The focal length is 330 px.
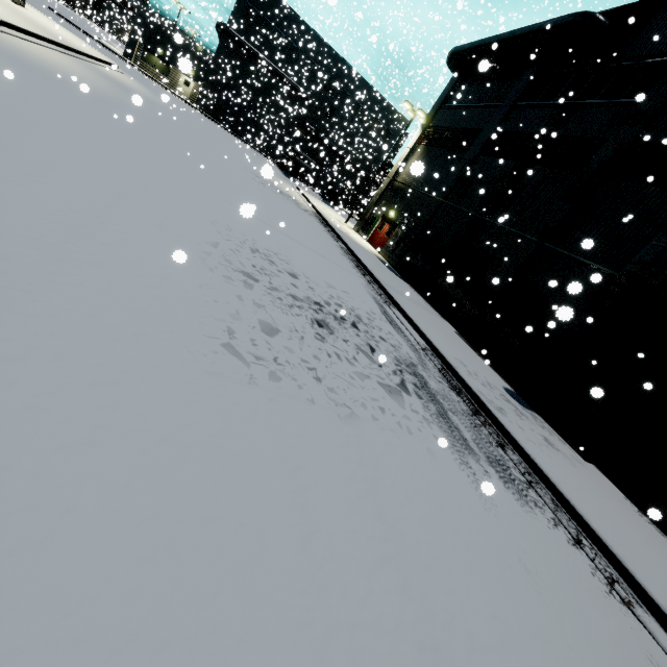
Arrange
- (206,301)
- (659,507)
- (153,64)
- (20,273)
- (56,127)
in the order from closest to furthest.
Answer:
1. (20,273)
2. (206,301)
3. (56,127)
4. (659,507)
5. (153,64)

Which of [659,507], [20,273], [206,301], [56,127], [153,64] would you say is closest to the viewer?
[20,273]

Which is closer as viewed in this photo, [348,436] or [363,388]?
[348,436]

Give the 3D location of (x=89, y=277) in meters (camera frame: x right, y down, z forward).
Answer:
(-2.73, -0.62, 3.73)

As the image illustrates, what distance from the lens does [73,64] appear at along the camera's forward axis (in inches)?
594

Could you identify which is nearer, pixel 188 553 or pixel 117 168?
pixel 188 553

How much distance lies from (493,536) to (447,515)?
0.77 m

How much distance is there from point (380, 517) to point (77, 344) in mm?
3274

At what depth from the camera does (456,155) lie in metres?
20.8

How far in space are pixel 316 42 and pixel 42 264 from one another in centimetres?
5156

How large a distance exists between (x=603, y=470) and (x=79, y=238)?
1302 cm

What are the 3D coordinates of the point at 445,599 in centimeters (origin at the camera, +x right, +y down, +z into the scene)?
(101, 239, 300)

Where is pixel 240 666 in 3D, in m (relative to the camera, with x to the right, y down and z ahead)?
(-0.51, 1.82, 1.83)

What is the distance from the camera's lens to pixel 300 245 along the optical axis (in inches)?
469

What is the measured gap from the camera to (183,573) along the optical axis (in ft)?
6.64

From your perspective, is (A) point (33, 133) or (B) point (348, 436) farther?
(A) point (33, 133)

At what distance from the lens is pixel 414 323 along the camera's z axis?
37.0ft

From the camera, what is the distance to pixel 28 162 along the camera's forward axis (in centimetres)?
514

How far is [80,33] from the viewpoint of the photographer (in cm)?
3177

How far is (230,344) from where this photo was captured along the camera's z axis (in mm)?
4309

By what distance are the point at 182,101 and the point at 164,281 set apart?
45716 mm

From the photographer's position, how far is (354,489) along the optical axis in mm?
3484

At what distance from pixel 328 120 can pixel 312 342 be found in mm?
49819
